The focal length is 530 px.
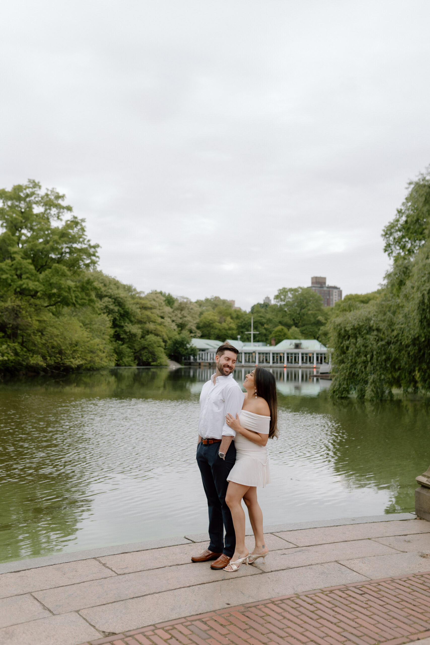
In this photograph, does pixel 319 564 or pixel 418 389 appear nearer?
pixel 319 564

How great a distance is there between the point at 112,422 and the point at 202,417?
12176 mm

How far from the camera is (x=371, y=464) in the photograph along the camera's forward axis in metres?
11.0

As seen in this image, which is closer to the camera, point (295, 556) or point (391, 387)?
point (295, 556)

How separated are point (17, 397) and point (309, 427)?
11.3 metres

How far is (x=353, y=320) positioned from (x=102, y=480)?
46.7 feet

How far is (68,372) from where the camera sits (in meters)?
39.8

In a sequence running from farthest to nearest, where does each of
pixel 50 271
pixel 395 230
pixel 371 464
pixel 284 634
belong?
pixel 50 271, pixel 395 230, pixel 371 464, pixel 284 634

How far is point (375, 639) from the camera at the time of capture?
3.05 m

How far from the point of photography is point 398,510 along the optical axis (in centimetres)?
768

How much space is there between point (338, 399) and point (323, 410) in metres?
3.93

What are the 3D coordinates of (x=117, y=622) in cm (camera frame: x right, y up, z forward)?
(-58, -177, 316)

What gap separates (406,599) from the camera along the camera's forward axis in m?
3.59

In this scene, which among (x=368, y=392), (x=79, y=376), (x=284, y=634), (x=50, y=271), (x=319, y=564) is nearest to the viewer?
(x=284, y=634)

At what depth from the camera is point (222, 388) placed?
4.22 meters

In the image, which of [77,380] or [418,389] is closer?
[418,389]

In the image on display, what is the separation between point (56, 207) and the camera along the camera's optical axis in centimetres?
3294

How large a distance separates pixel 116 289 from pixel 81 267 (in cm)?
2587

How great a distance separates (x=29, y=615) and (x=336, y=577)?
2149mm

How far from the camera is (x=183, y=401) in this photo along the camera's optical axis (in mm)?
22734

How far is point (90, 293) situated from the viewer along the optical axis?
33.5 meters

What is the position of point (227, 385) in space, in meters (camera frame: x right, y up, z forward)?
(0.10, -0.50, 4.21)

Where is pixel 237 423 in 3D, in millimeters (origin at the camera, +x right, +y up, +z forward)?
(171, -771, 4086)
